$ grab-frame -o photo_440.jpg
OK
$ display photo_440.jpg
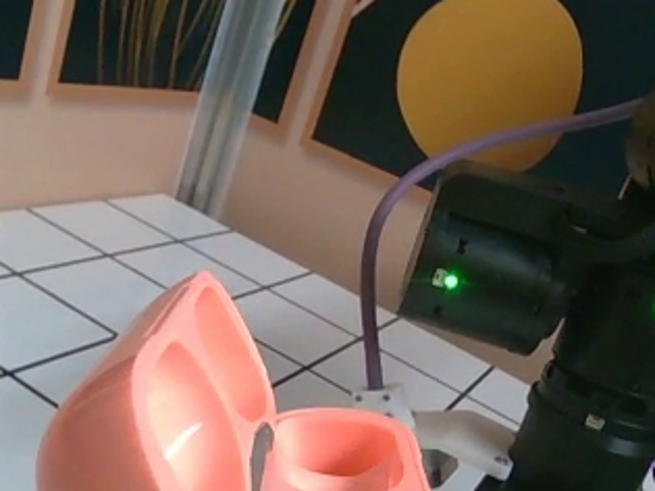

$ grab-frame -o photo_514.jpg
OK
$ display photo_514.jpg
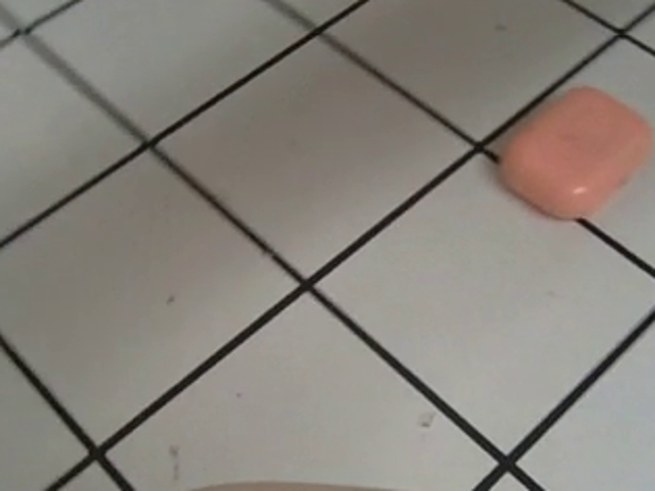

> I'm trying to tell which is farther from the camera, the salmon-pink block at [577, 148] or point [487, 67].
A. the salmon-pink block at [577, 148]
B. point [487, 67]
B
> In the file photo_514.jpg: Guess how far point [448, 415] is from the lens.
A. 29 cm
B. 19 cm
A
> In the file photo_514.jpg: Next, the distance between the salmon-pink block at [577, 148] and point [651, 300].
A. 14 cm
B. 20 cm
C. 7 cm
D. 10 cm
C
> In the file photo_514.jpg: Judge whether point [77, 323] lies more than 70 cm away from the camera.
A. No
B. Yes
A
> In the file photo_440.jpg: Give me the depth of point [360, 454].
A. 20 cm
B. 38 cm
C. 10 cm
C
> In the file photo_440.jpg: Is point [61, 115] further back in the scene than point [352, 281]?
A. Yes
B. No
B
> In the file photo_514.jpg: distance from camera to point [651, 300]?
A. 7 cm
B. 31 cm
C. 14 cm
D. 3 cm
B
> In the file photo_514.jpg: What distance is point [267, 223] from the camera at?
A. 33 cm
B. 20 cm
A
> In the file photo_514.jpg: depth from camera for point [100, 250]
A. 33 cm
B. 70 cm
A
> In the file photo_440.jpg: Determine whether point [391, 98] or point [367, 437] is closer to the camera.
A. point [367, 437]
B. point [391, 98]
A
